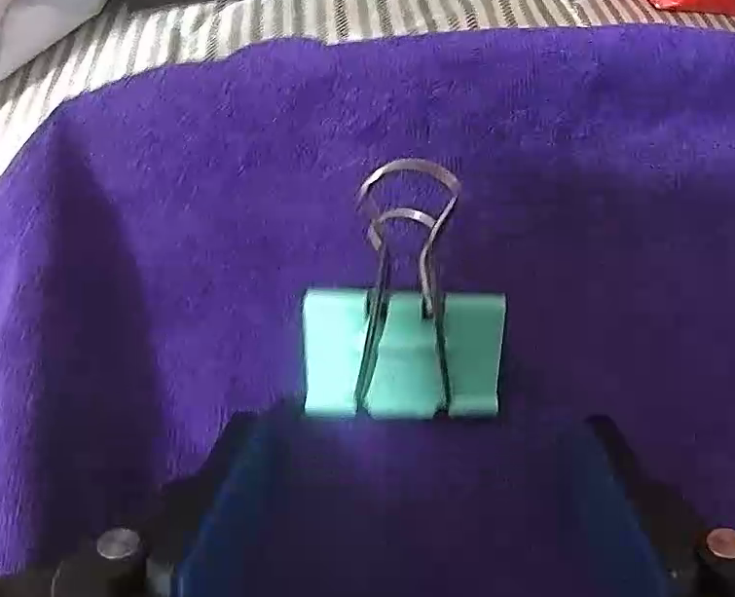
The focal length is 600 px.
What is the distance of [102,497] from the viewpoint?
10.8cm

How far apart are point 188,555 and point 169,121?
0.10 m

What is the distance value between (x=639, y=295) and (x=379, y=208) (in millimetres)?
72

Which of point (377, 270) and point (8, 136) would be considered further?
point (8, 136)

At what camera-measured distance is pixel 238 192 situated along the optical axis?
14.6 centimetres

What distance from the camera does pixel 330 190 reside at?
15.1 centimetres

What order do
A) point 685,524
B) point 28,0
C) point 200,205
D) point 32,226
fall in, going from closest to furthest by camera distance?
point 685,524 < point 32,226 < point 200,205 < point 28,0

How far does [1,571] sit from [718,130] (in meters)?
0.22

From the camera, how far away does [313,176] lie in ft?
0.49

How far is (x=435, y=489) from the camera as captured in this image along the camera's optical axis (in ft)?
0.40

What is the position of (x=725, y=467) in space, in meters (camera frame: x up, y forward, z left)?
(-0.042, 0.122, -0.085)

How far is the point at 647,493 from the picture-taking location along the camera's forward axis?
0.279 feet

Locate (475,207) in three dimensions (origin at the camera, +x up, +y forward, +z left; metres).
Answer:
(0.024, 0.155, -0.028)

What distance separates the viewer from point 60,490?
0.10m

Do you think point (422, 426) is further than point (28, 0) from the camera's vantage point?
No

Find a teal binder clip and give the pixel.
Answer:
(404, 347)

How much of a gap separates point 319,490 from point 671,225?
11.8 centimetres

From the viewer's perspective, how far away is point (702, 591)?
64 millimetres

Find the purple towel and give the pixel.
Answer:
[677,179]
